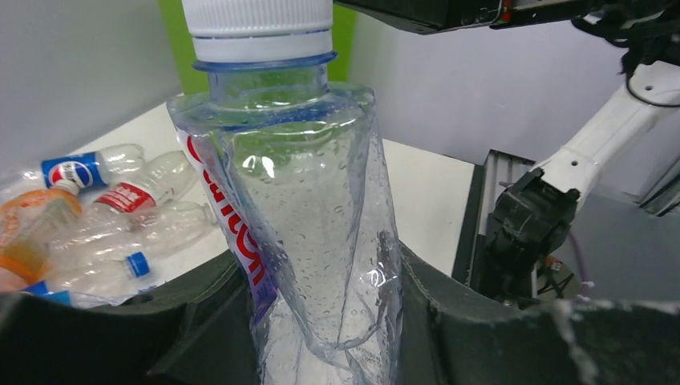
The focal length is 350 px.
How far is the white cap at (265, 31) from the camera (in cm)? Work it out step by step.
Actual size ≈ 2.8 cm
Opposite edges: (189, 31), (329, 31)
Apparent size = 329 − 189 = 140 px
Distance = focal length × actual size ÷ apparent size = 350 × 2.8 ÷ 140 = 7.0 cm
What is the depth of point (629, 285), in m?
0.51
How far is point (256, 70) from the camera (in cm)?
6.9
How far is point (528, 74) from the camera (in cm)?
62.5
